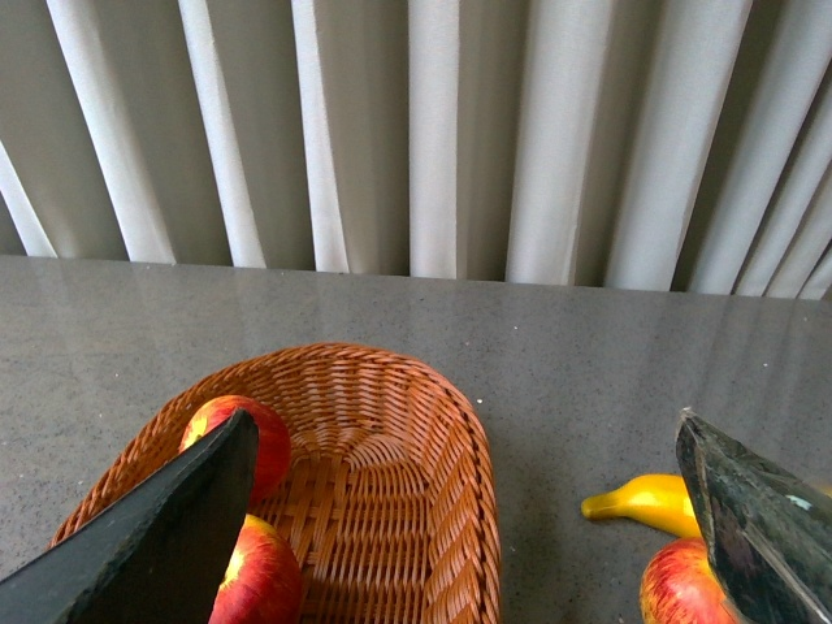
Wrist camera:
Q: lateral offset of the table apple at pixel (676, 592) from the end effector's fingertips. Measure in centimeters. Number only. Use signs: + is right.
13.0
What's the image-vertical offset of the table apple at pixel (676, 592) from the gripper's line in the wrist camera, in centimeters? Number only. Use signs: + is up.
-19.2
Looking at this photo, what's the depth of the table apple at pixel (676, 592), in centimeters? Number only.
27.2
